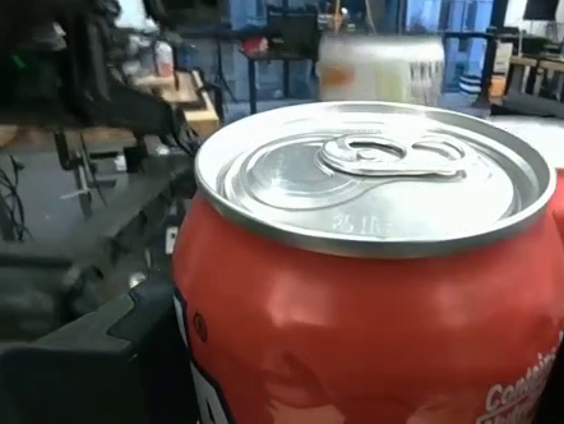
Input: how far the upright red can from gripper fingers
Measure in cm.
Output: 5.2 centimetres
